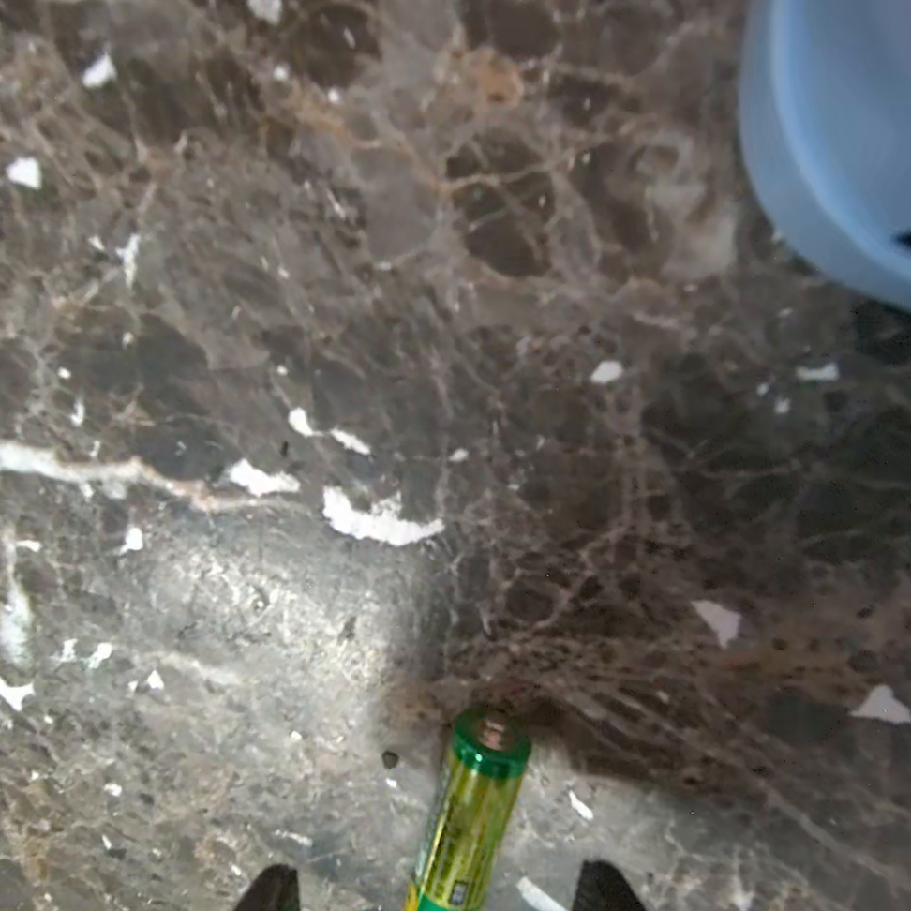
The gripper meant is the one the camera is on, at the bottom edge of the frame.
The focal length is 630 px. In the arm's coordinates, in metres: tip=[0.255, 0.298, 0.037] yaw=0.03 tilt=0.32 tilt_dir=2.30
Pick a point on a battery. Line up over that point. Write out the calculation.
Battery: pixel (459, 846)
Where the gripper would land: (451, 833)
Error right in the image ≈ 0.002 m
Error up in the image ≈ -0.002 m
Image right, in the arm's axes = (cos(yaw), sin(yaw)) = (cos(0.03), sin(0.03)) = (1.000, 0.030)
Image up, in the arm's axes = (-sin(yaw), cos(yaw)) = (-0.030, 1.000)
Move = error right × image right + error up × image up = 0.002 × (1.000, 0.030) + (-0.002) × (-0.030, 1.000) = (0.002, -0.002) m
Target = tip + move = (0.255, 0.298) + (0.002, -0.002) = (0.257, 0.296) m
Length of the move = √(0.002² + (-0.002)²) = 0.003 m
Lined up to begin with (within 0.02 m)? 0.003 < 0.02, so yes
